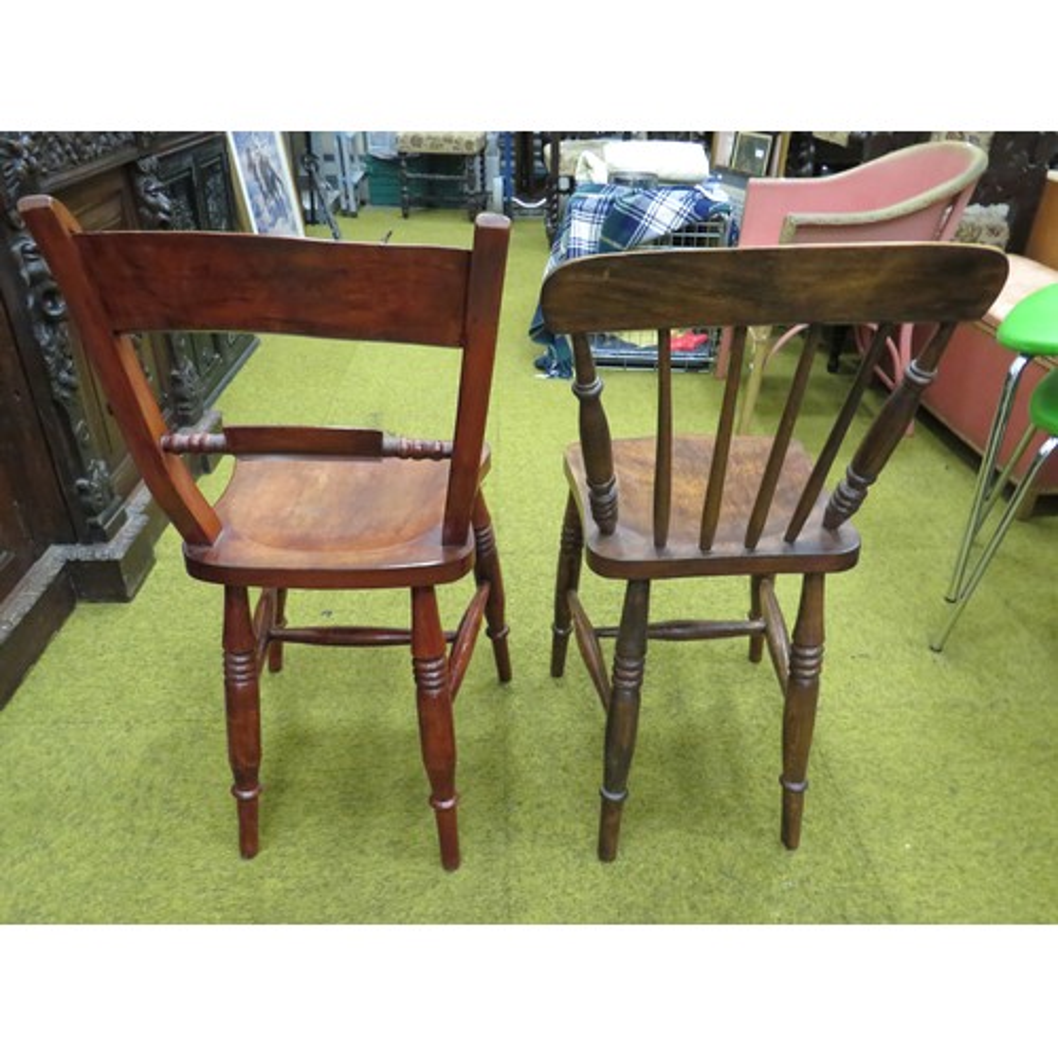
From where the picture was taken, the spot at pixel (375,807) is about 1.76 meters away.
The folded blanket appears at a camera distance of 2.97 meters.
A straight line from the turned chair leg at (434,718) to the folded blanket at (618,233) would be 1.75 meters long.
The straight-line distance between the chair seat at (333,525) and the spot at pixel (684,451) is 0.51 meters.
